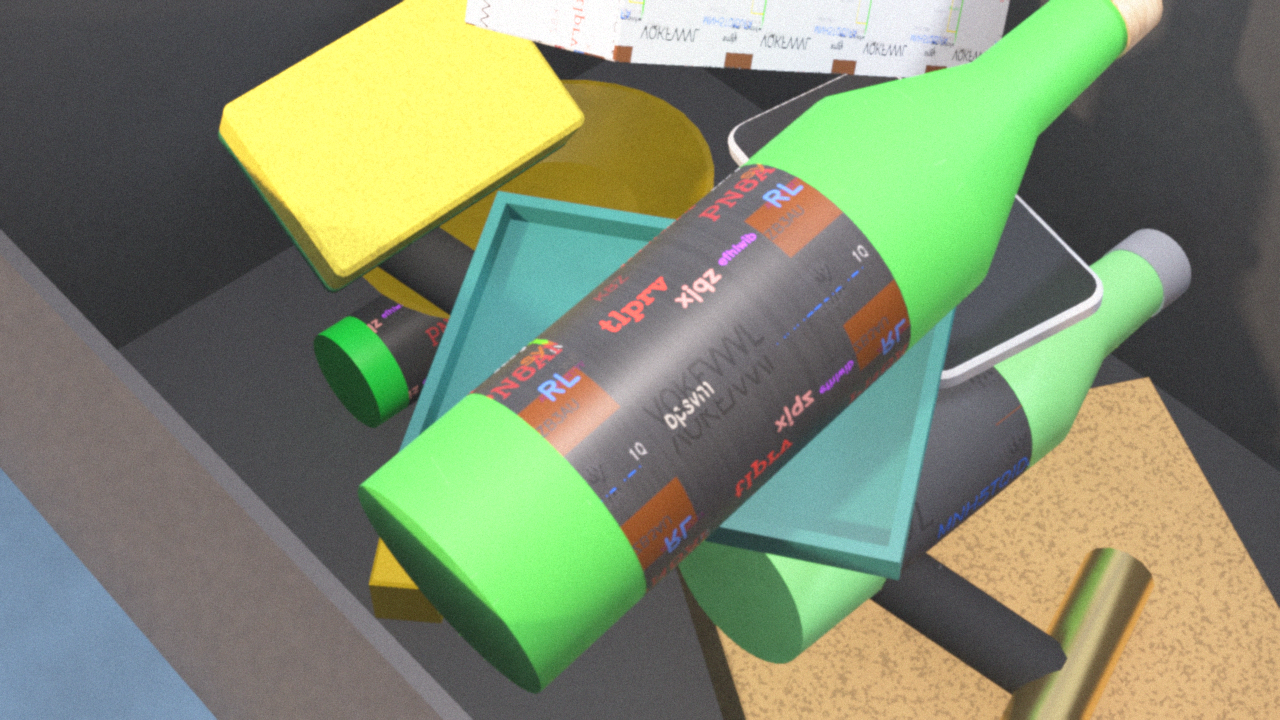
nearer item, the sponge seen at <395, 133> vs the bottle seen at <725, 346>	the bottle
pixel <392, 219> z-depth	603 mm
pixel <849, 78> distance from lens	684 mm
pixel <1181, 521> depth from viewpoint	673 mm
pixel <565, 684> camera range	672 mm
